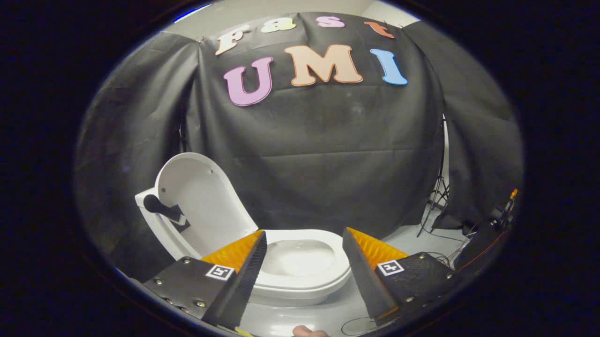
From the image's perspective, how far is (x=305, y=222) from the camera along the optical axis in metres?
0.837

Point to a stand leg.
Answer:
(429, 213)

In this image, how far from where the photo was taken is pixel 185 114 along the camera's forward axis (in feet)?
2.009

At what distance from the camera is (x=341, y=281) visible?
29.7 cm

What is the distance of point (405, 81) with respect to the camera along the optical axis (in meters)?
0.542

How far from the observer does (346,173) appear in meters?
0.739

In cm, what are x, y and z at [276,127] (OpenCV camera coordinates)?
(-13.6, -27.1, 72.9)

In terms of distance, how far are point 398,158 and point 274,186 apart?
2.205ft

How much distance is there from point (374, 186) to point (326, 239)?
16.97 inches

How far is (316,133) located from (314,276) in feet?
2.197

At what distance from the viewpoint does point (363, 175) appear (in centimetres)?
72.7

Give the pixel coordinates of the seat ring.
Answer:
(305,276)

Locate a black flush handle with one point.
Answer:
(159, 208)

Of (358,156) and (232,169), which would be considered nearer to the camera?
(358,156)

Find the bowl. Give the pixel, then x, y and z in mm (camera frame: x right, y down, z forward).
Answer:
(302, 257), at (-5, 343, 479)

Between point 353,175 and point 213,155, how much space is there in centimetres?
78.4

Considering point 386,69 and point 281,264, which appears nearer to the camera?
point 281,264

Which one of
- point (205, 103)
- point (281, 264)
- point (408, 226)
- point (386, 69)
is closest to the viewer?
point (281, 264)

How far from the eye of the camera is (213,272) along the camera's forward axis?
0.202 ft

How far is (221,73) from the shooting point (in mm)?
648

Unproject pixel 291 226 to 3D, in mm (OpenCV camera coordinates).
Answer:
(-75, 351, 860)
